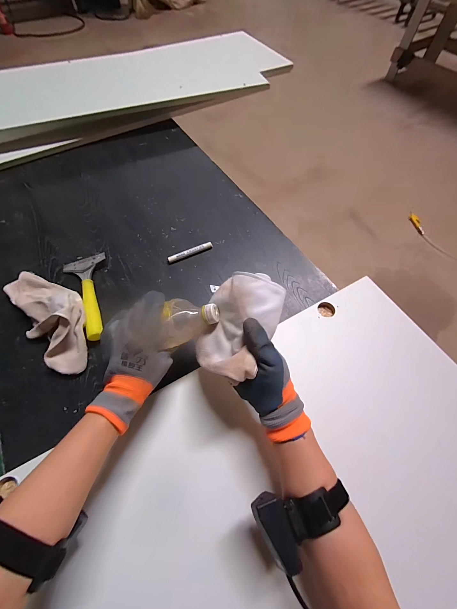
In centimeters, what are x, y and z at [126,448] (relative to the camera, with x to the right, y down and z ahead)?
(-15.9, 22.4, 38.8)

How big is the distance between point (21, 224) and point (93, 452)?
2.146 ft

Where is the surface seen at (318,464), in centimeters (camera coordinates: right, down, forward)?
(10.8, 19.1, 29.8)

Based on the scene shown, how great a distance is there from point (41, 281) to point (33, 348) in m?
0.143

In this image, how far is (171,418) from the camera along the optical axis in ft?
1.326

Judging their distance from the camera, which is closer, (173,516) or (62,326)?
(173,516)

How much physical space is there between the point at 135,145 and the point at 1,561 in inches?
37.38

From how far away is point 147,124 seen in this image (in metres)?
0.911

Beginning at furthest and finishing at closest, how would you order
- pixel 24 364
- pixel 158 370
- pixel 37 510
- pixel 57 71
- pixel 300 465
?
pixel 57 71
pixel 24 364
pixel 158 370
pixel 300 465
pixel 37 510

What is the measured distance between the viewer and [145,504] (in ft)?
1.170

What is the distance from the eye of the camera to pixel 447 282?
175.6 cm

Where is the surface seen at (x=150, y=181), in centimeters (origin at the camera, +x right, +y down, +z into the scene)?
(-22.7, -35.4, 72.0)

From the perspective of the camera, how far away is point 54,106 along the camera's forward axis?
3.485 feet

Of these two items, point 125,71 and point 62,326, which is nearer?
point 62,326

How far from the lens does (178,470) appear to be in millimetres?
377

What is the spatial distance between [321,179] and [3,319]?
6.217ft

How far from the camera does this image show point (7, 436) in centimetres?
41.6

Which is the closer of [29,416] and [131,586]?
[131,586]

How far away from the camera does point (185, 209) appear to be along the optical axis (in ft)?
2.192

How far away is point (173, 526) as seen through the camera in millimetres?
345

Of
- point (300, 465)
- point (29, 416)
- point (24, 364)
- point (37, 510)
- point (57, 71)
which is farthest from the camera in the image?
point (57, 71)

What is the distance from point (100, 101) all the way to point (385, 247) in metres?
1.844

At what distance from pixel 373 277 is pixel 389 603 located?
65.69 inches
